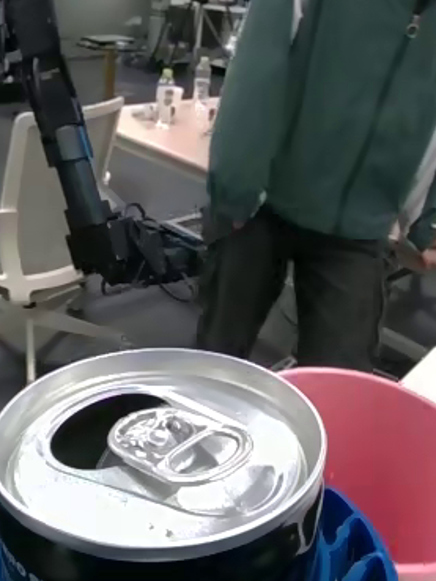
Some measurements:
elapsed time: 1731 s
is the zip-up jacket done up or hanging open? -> zipped up
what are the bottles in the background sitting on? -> the bottles are on the table.
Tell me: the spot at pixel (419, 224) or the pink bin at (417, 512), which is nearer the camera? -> pink bin at (417, 512)
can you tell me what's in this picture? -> a close-up of a metal drink can beside a pink container, with a person in a green jacket, a black robot arm, a chair and a table behind it.
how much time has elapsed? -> 1731 seconds have elapsed.
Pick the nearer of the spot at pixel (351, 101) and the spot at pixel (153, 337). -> spot at pixel (351, 101)
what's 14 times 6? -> 84
